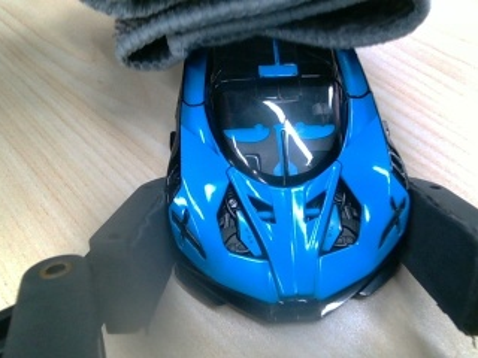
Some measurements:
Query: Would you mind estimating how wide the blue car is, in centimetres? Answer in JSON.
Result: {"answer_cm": 6}
